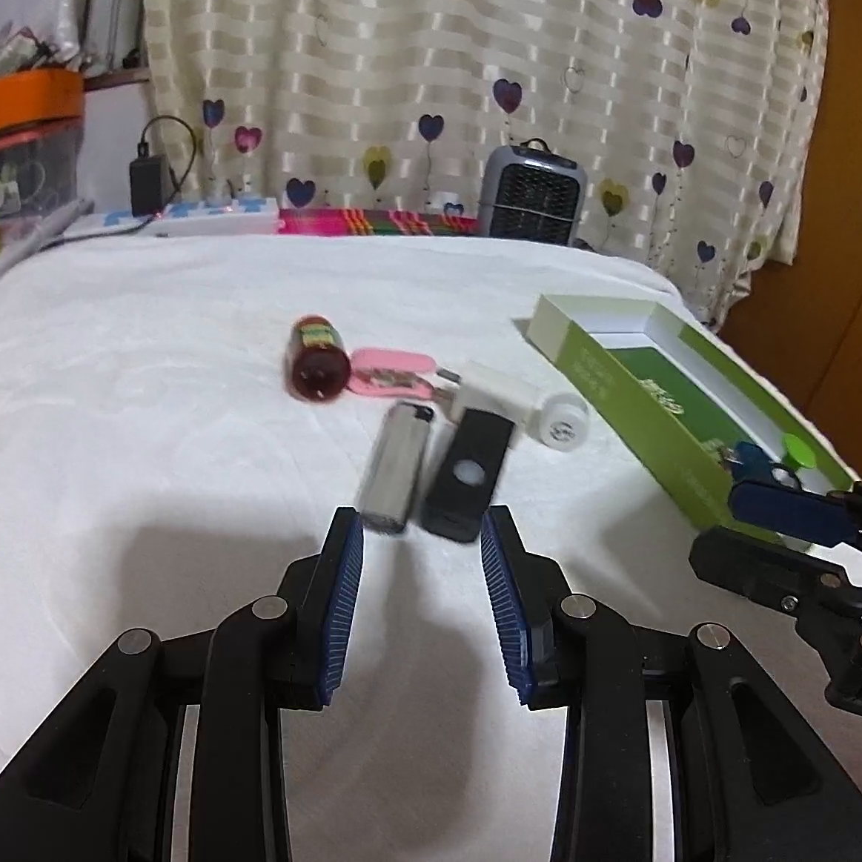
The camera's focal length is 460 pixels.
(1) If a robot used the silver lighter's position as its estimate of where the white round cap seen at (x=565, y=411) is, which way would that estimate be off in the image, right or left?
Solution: left
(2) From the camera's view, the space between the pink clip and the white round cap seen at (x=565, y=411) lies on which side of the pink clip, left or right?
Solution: right
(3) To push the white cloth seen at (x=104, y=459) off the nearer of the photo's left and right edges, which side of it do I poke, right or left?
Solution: right
